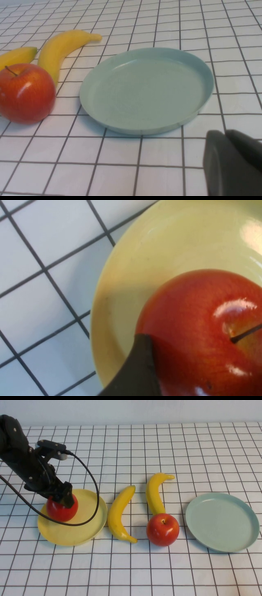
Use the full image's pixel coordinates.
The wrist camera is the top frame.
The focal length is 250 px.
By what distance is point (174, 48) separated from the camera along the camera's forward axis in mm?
456

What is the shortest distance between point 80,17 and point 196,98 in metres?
0.43

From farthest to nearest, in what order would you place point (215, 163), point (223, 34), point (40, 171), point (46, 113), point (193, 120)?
1. point (223, 34)
2. point (46, 113)
3. point (193, 120)
4. point (40, 171)
5. point (215, 163)

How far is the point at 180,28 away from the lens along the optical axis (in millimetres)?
512

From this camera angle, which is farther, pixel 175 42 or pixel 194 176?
pixel 175 42

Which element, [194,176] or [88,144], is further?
[88,144]

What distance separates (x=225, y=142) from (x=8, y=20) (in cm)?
74.8

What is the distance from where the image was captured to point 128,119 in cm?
32.7

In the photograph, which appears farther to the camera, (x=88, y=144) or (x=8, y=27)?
(x=8, y=27)

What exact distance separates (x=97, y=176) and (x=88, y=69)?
225mm

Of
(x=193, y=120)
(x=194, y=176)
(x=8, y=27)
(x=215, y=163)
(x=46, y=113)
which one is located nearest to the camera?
(x=215, y=163)

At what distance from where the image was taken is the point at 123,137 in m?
0.31

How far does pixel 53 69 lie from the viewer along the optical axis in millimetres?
401

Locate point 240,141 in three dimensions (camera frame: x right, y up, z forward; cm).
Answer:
(4.5, -1.6, 10.3)

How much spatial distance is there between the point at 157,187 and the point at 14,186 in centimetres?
15.7

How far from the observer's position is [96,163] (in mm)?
285

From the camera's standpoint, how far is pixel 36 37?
583mm

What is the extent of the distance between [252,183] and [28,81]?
0.954ft

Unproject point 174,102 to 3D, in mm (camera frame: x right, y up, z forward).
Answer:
(61, 1, 340)

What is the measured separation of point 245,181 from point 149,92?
0.29 m

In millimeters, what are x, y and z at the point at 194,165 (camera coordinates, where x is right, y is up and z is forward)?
(68, -66, 265)

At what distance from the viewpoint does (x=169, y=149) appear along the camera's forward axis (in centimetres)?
28.5

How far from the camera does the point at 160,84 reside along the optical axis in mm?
376
